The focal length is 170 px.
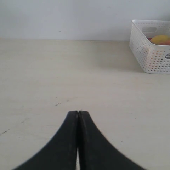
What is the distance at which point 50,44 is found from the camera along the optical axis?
60.9cm

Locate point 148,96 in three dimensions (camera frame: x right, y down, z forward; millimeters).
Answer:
(145, 25, 411)

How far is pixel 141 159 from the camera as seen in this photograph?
28.3 cm

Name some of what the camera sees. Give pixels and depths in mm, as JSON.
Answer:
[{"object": "white perforated basket", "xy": [161, 48], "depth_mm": 441}]

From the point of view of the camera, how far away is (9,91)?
39.1 centimetres

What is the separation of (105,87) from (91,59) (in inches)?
5.59

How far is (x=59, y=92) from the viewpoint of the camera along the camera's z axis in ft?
1.318

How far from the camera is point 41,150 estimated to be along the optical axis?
73 millimetres

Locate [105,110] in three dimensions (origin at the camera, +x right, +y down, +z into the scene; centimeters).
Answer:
(4.1, 5.2, 36.3)

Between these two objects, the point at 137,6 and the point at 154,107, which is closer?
the point at 154,107

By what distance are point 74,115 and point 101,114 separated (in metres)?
0.251

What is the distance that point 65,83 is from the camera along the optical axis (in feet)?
1.409

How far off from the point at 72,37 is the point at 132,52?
0.222 m

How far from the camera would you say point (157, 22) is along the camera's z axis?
61.0cm

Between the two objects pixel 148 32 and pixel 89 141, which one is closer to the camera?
pixel 89 141

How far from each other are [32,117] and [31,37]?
1.286ft

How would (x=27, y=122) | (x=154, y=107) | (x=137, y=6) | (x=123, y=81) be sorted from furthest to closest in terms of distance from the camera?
(x=137, y=6) > (x=123, y=81) > (x=154, y=107) > (x=27, y=122)

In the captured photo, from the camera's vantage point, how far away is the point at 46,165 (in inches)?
2.42
